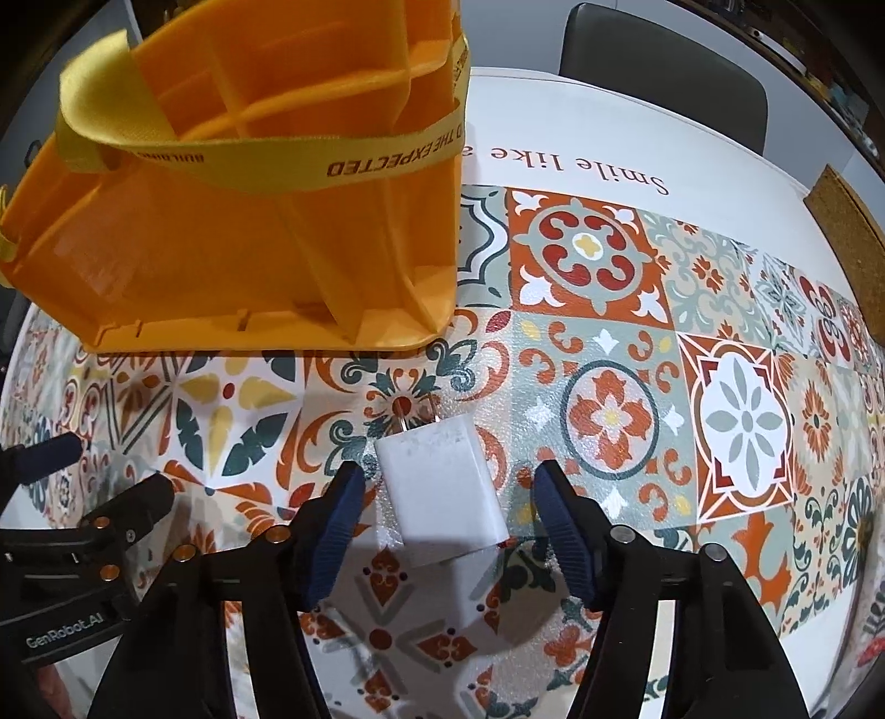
The camera defines the axes x right, y up, z backward. What's the position of the white plug-in charger relative to it in centimetres? -> [-0.3, -3.1, -11.0]
Estimate the camera-relative 3D coordinates of the orange caddy. Units: centimetres. Axes: x right, y up, z backward. -> [-6.6, 4.7, -9.2]
